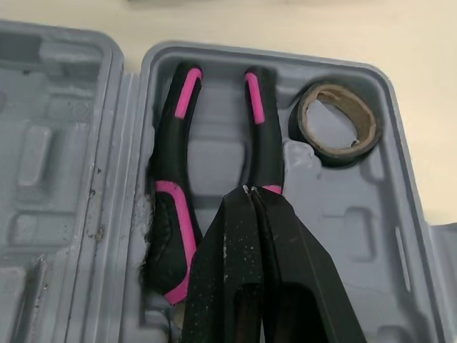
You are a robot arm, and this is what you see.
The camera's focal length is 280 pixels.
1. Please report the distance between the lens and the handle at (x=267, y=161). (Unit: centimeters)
11 cm
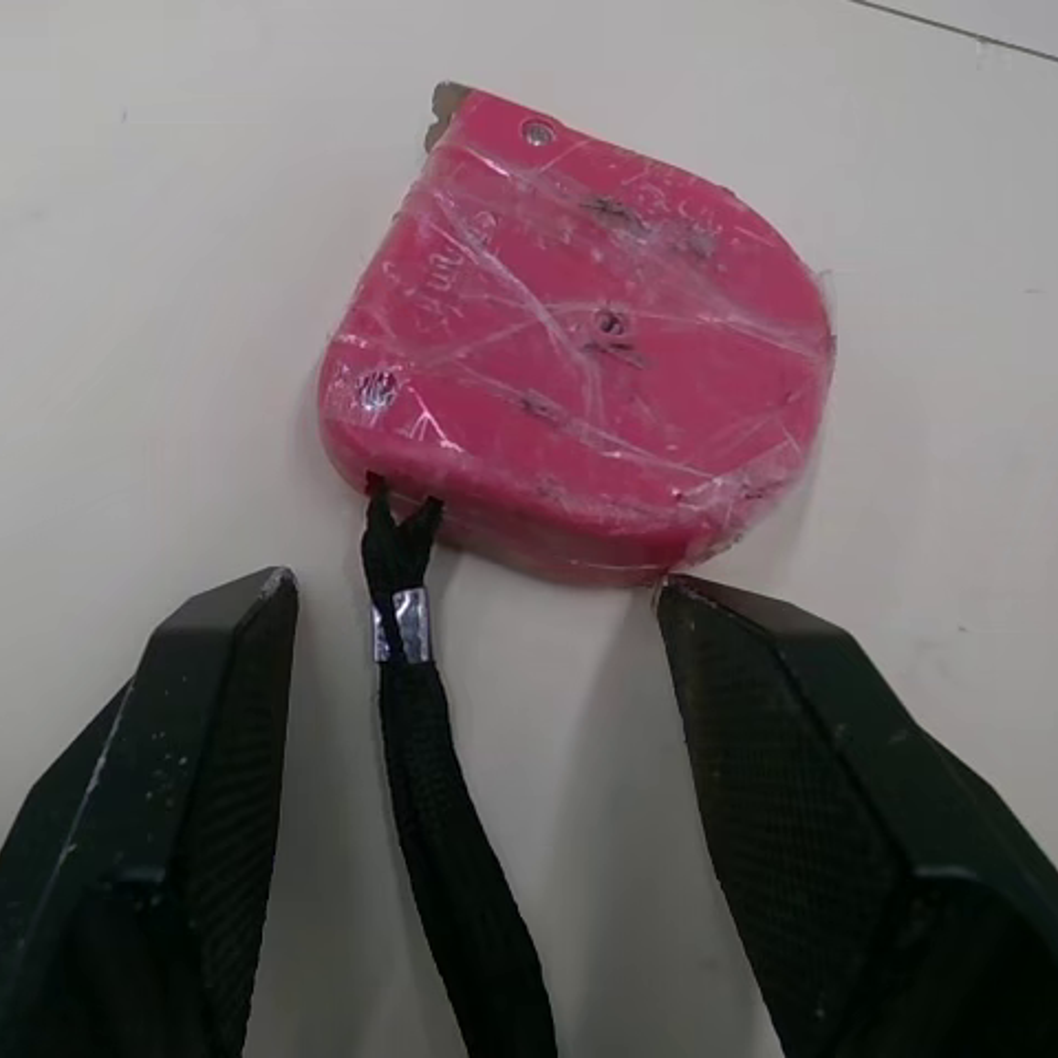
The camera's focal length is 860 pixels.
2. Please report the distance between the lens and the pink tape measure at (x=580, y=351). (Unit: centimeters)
10 cm
